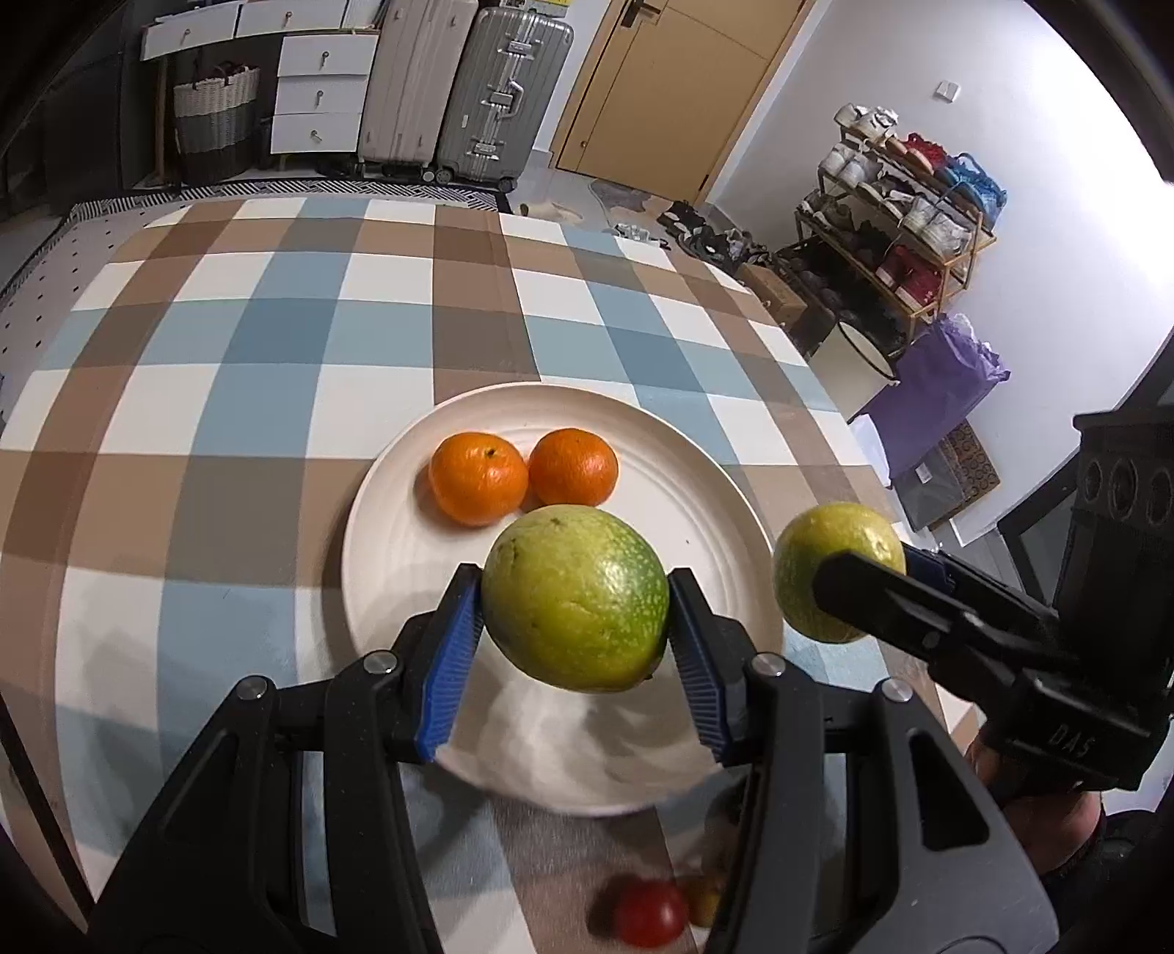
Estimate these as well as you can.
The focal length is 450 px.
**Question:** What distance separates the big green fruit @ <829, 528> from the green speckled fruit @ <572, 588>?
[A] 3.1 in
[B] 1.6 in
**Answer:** A

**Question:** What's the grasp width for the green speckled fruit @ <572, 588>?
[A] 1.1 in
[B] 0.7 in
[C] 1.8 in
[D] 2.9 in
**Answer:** C

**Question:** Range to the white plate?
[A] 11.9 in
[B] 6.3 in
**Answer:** B

